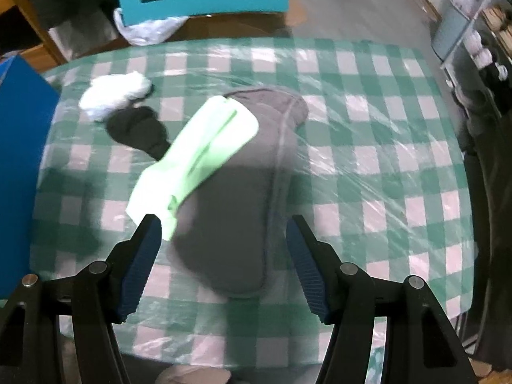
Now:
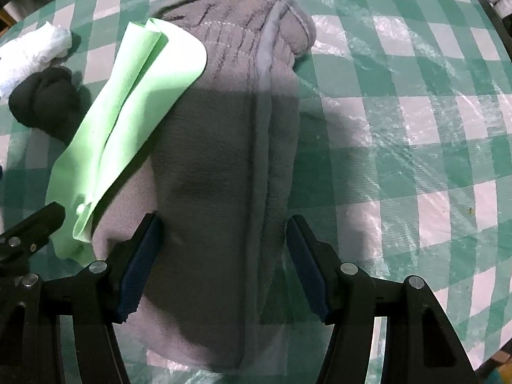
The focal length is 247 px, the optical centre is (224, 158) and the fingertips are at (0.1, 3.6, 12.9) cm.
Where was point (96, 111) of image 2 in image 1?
[185, 142]
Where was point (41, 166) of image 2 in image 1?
[123, 171]
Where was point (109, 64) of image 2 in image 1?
[179, 111]
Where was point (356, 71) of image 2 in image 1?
[330, 131]
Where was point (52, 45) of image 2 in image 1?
[140, 90]
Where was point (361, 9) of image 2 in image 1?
[338, 91]
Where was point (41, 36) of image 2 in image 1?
[131, 80]
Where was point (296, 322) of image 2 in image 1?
[292, 270]
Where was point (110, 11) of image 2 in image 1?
[178, 71]
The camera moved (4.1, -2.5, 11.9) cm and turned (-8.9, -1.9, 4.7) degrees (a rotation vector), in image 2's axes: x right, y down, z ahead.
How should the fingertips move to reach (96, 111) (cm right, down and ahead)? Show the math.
In image 1: (185, 142)
Lens distortion: too large to triangulate
Depth by eye ~ 12.8 cm
Right of the camera ~ -7.5 cm
Down from the camera ~ -2.7 cm
From the fingertips = (right, down, depth) - fingertips = (-7.5, -2.7, 12.8) - (0.1, 3.6, 12.9) = (-7.6, -6.3, -0.1) cm
Would closing now pinch that exact spot? no
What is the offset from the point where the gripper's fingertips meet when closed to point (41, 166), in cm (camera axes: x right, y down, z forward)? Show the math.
In image 1: (123, 171)
Lens distortion: too large to triangulate
Depth by eye ~ 16.2 cm
Right of the camera ~ -15.0 cm
Down from the camera ~ 0.7 cm
From the fingertips = (right, down, depth) - fingertips = (-15.0, 0.7, 16.2) - (0.1, 3.6, 12.9) = (-15.1, -2.9, 3.3) cm
Would closing now pinch that exact spot? no
